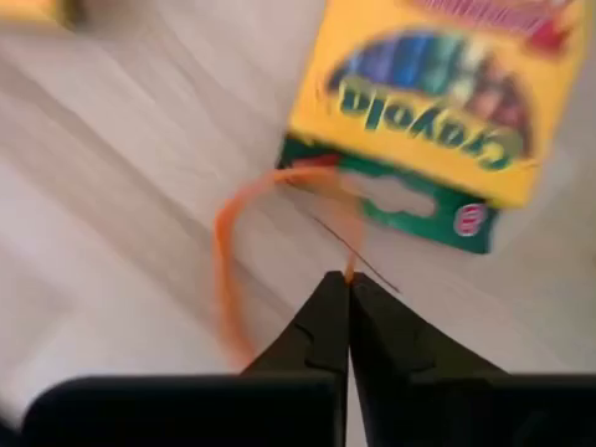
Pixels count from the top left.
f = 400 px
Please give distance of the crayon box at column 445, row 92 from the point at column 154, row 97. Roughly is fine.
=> 8 centimetres.
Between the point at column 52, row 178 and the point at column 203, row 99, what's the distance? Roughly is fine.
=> 5 centimetres.
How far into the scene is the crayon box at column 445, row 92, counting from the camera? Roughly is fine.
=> 11 centimetres.
